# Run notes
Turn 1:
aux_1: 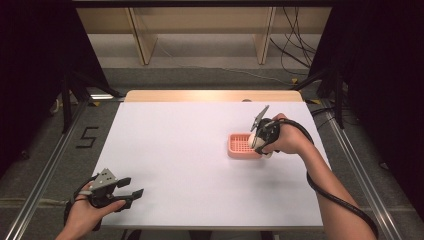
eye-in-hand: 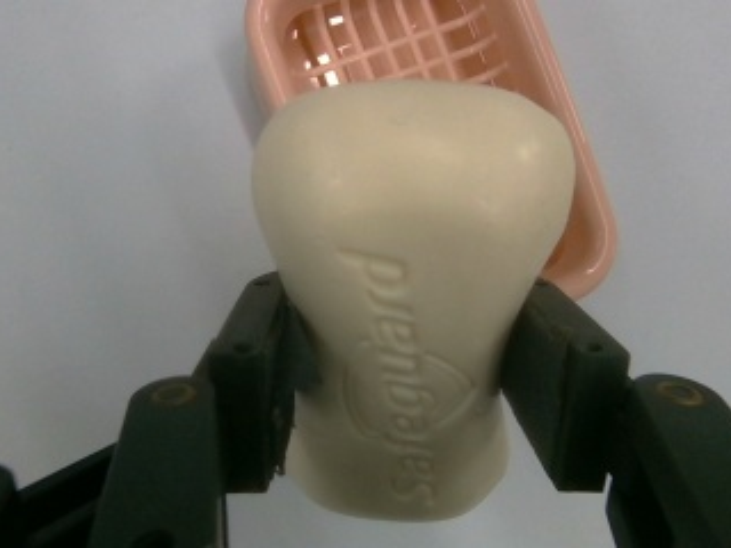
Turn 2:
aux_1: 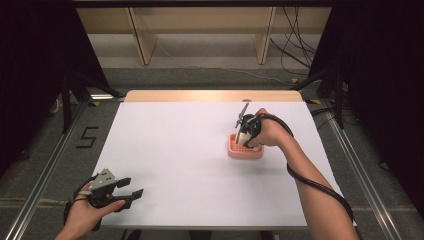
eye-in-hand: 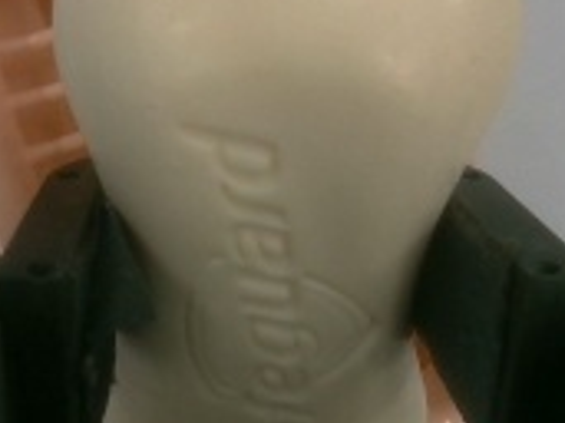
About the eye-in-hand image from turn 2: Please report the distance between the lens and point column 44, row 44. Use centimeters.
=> 13.7 centimeters.
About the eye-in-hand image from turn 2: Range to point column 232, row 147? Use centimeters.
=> 7.7 centimeters.
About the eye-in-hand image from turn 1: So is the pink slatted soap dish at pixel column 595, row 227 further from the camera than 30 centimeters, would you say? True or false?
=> False.
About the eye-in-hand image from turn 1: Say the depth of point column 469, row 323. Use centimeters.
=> 8.2 centimeters.
